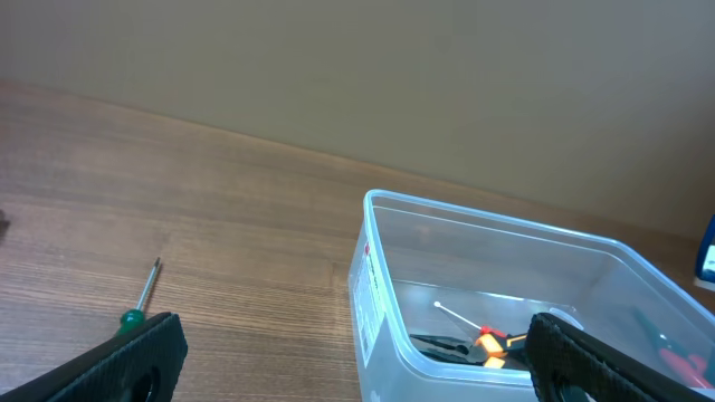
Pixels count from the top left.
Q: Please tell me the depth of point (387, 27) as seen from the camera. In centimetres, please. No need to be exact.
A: That's 53 centimetres.
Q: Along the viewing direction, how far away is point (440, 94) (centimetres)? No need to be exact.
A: That's 59 centimetres.
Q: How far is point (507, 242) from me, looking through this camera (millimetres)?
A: Depth: 380 millimetres.
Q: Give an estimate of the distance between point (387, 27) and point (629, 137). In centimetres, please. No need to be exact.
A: approx 50 centimetres
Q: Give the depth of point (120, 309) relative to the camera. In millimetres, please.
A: Point (120, 309) sits about 264 millimetres away.
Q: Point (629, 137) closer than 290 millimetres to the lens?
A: no
